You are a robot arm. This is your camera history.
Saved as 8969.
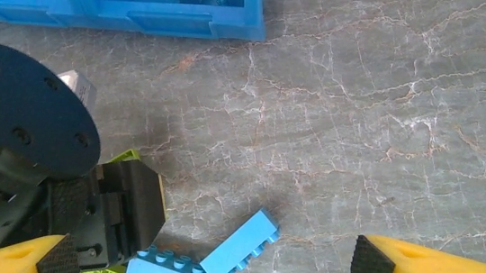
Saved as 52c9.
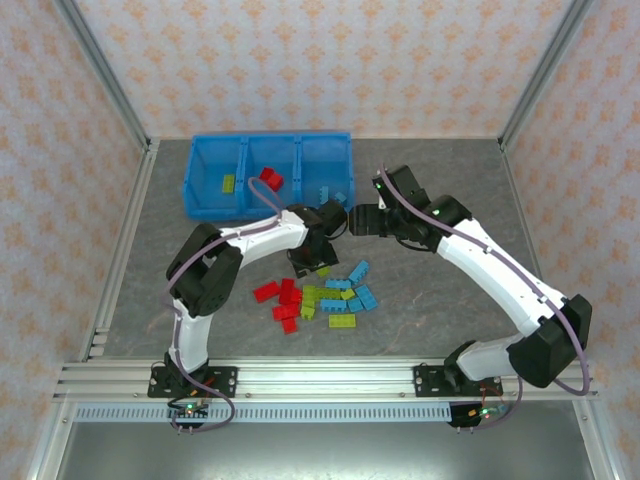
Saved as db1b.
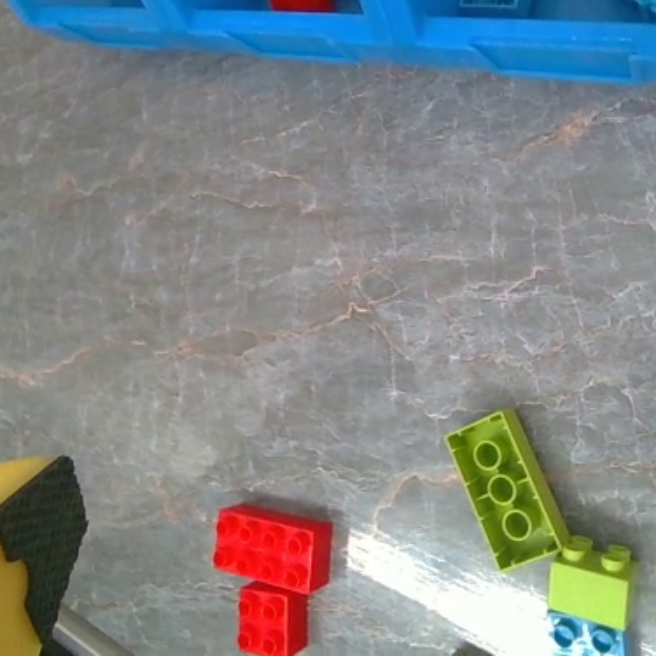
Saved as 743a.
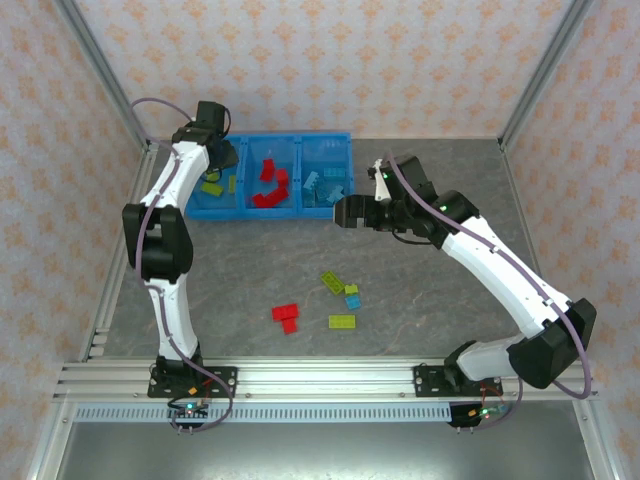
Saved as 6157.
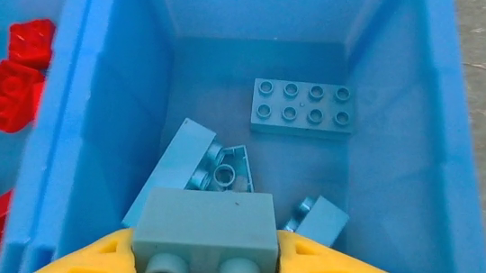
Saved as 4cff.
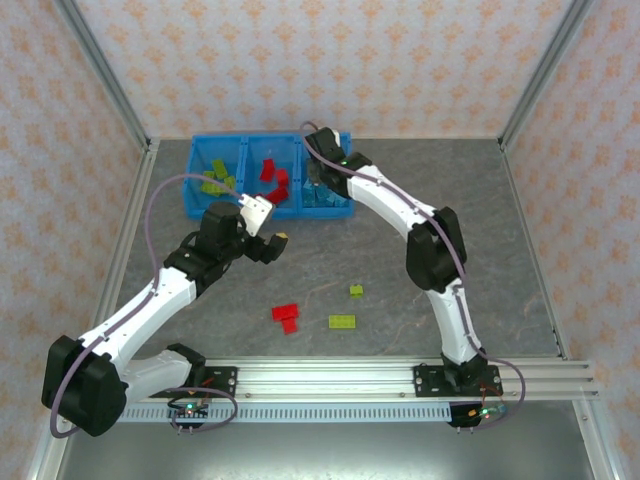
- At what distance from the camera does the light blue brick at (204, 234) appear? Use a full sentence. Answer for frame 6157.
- From the lens, the light blue brick at (204, 234) is about 0.076 metres away.
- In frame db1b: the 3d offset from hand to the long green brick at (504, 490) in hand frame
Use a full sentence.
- The gripper-frame move from the fingertips to the long green brick at (504, 490) is 0.051 metres to the right, 0.172 metres down and 0.161 metres forward.
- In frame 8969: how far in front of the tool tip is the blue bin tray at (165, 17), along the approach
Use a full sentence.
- Along where the gripper points, the separation between its tips and the blue bin tray at (165, 17) is 0.226 metres.
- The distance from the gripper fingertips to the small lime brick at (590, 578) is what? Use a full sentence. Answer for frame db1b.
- The gap between the jaw tips and the small lime brick at (590, 578) is about 0.226 metres.
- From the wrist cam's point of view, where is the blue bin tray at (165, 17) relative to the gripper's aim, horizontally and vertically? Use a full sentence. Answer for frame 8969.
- To line the gripper up with the blue bin tray at (165, 17), it should move 0.039 metres to the left and 0.021 metres up.
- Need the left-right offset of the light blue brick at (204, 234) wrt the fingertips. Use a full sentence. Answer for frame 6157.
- The lateral shift required before the jaws line up with the light blue brick at (204, 234) is 0.002 metres to the left.
